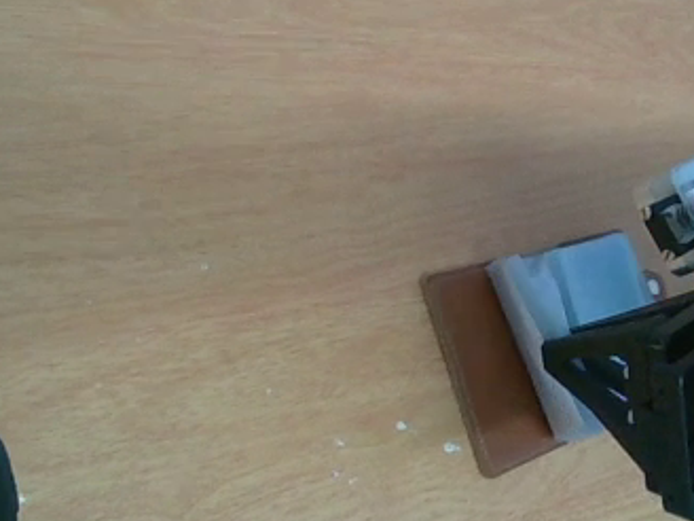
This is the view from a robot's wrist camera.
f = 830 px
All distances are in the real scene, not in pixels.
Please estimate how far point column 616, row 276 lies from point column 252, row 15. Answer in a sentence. I get 25.0 centimeters.
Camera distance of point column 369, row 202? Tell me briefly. 42.3 centimeters.
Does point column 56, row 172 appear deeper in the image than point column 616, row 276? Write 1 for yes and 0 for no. 0
